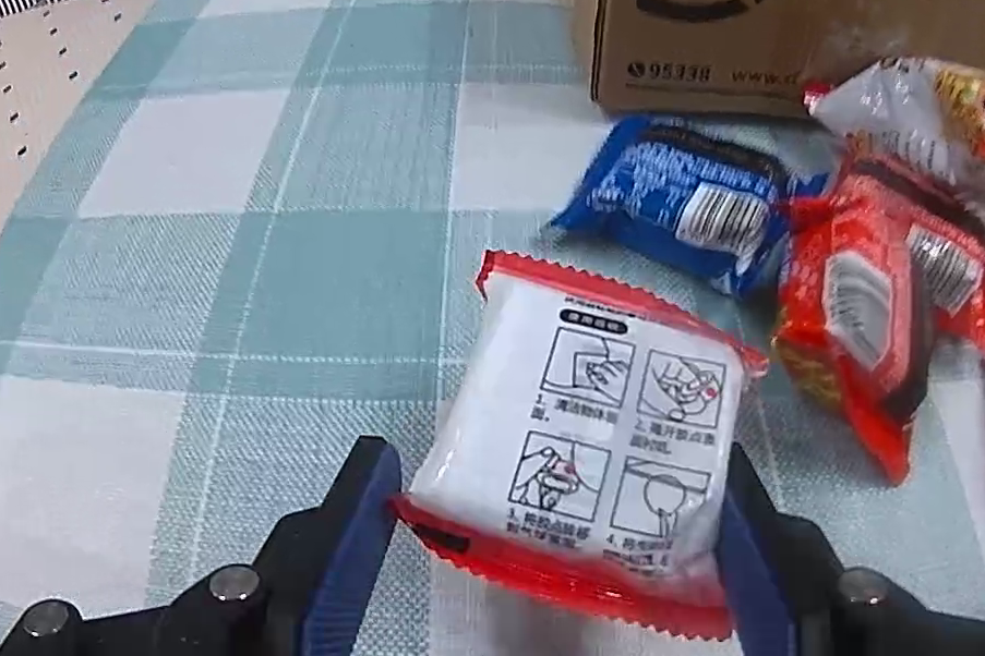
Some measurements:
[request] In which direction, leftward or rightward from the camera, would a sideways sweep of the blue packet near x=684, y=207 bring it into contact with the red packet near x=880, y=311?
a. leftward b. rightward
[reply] b. rightward
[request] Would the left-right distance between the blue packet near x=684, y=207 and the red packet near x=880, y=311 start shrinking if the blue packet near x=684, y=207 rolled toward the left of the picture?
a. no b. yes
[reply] a. no
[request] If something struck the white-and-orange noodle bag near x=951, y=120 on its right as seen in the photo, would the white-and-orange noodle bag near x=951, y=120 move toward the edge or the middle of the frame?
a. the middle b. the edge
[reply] a. the middle
